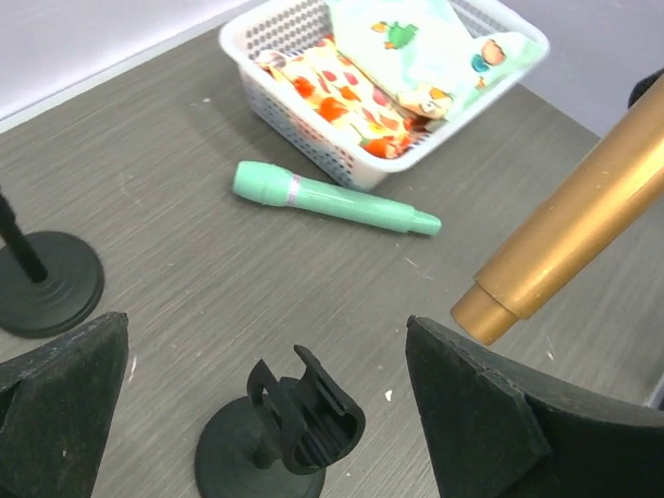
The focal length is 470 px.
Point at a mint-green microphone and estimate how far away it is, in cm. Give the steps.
Pixel: (274, 187)
Endpoints: (236, 176), (439, 227)
Apparent span = sqrt((439 - 236)^2 + (227 - 176)^2) = 209 px
True span ≈ 23.1 cm
Depth = focal length * true span / apparent span = 470 * 23.1 / 209 = 51.9 cm
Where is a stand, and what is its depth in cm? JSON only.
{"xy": [287, 430], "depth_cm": 19.8}
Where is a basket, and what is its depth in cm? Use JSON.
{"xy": [284, 26], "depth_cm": 57.2}
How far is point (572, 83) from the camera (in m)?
0.66
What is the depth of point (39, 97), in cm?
57.8
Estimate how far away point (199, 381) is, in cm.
43.2
